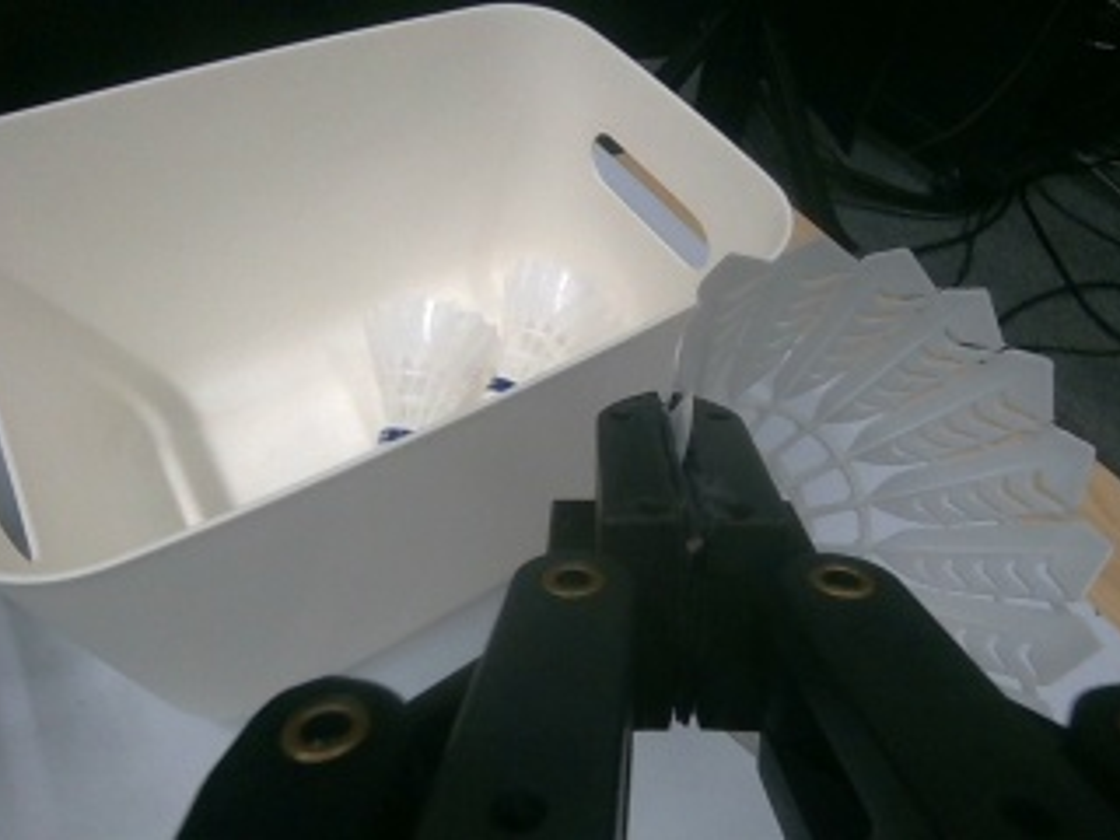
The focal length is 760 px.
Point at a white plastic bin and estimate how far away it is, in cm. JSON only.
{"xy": [131, 250], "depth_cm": 30.4}
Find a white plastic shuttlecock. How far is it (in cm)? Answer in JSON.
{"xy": [925, 463], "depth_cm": 16.3}
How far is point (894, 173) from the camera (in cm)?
155.4
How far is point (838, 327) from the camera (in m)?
0.16
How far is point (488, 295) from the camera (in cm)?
41.3
